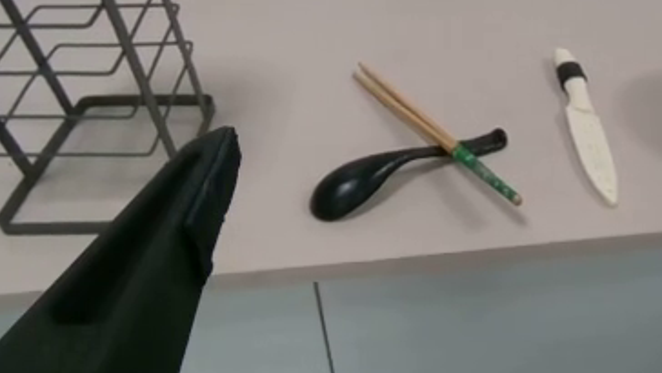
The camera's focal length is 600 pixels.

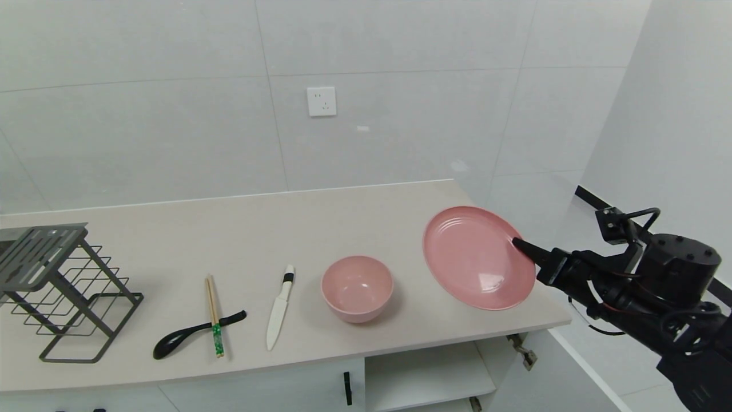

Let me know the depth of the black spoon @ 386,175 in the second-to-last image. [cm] 41.9 cm
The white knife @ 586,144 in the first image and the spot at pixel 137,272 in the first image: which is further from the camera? the white knife @ 586,144 in the first image
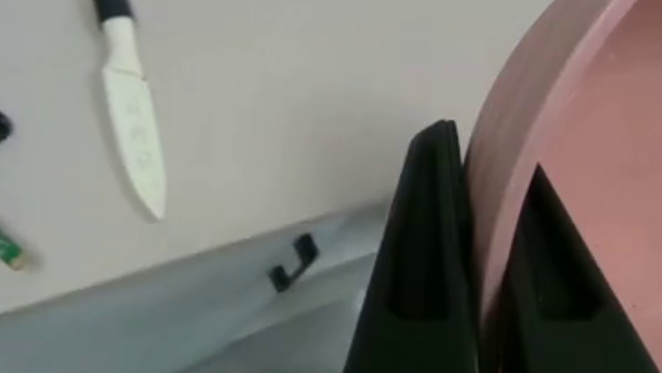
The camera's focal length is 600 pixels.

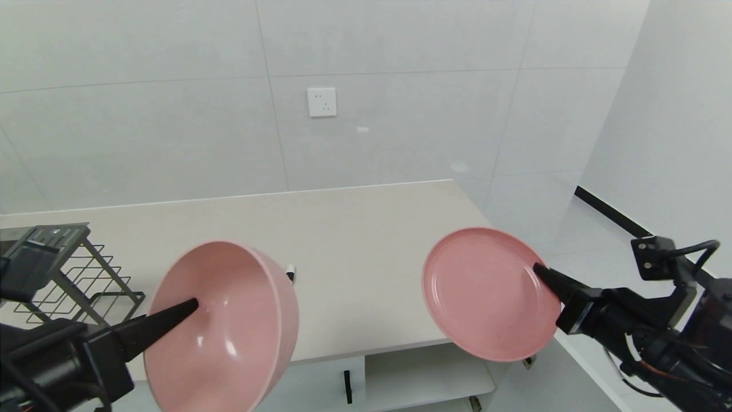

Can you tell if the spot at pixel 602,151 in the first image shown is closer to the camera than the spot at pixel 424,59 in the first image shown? yes
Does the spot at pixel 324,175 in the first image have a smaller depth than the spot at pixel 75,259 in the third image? no
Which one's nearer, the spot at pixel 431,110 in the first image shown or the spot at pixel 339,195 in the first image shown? the spot at pixel 339,195 in the first image shown
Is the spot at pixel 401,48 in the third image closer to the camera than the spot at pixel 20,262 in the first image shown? no
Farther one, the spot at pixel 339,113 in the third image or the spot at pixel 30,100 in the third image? the spot at pixel 339,113 in the third image
